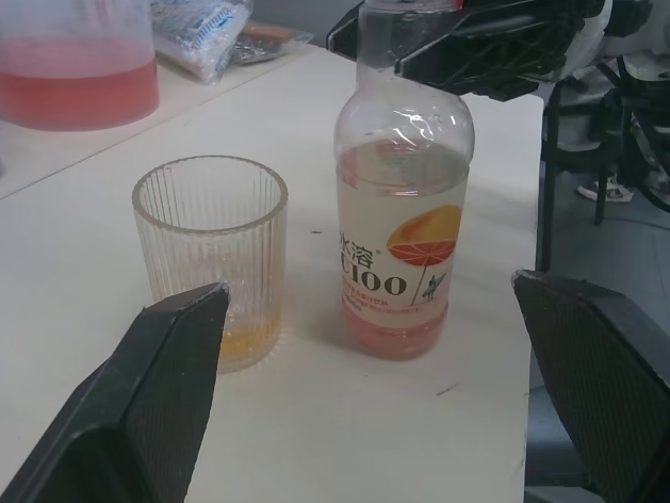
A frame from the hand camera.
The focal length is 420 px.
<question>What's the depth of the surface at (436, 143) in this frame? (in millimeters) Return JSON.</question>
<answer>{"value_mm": 161}</answer>
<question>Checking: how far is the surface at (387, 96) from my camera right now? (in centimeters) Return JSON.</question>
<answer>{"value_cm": 16.0}</answer>
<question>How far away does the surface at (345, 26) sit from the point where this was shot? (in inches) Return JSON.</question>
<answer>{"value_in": 7.2}</answer>
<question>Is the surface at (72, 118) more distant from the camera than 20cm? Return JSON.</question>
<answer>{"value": true}</answer>
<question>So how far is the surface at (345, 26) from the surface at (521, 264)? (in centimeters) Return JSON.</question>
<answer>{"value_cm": 21.7}</answer>
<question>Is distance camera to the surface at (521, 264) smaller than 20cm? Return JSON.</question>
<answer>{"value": false}</answer>
